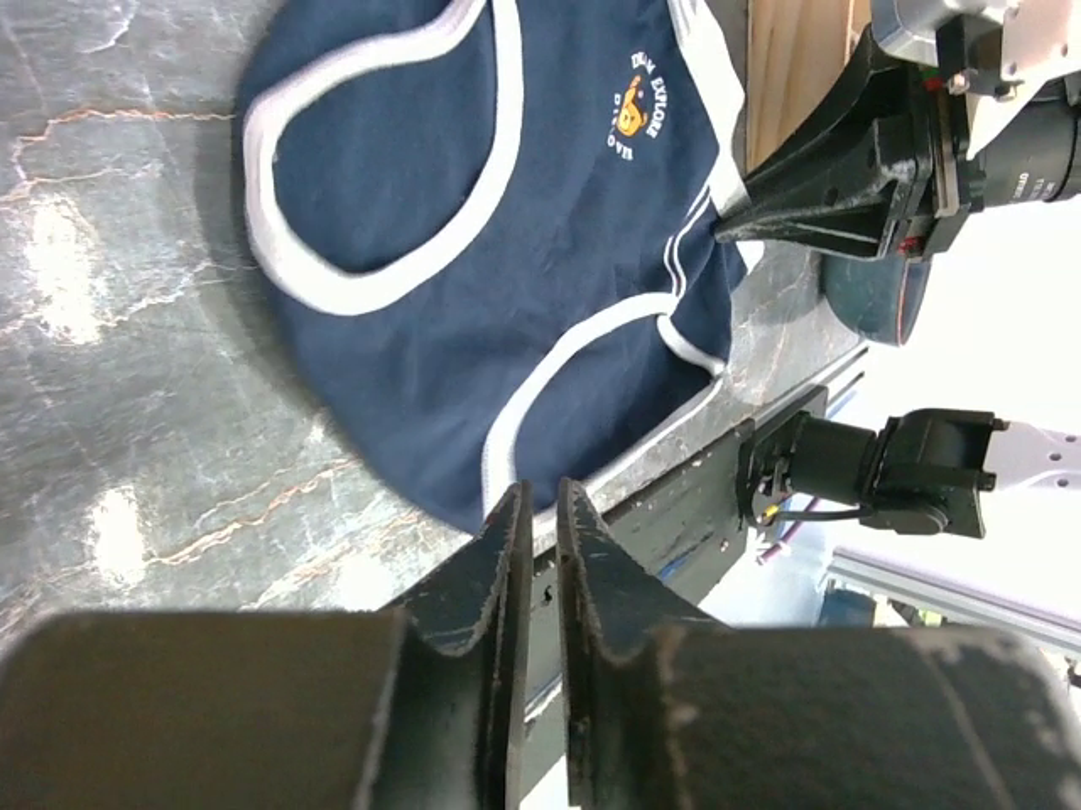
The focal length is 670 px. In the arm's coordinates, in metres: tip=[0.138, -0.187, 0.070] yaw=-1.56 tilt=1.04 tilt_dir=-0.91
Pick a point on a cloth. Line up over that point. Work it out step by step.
Cloth: pixel (490, 184)
Going straight down, the gripper lands at: (379, 437)
Error right in the image ≈ 0.053 m
Error up in the image ≈ 0.065 m
Image right, in the arm's axes = (cos(yaw), sin(yaw)) = (cos(-1.56), sin(-1.56)) = (0.011, -1.000)
Image up, in the arm's axes = (-sin(yaw), cos(yaw)) = (1.000, 0.011)
Move = error right × image right + error up × image up = 0.053 × (0.011, -1.000) + 0.065 × (1.000, 0.011) = (0.066, -0.052) m
Goal = tip + move = (0.138, -0.187) + (0.066, -0.052) = (0.204, -0.239) m
Length of the move = √(0.066² + (-0.052)²) = 0.084 m
Lined up already (within 0.02 m)? 0.084 ≥ 0.02, so no
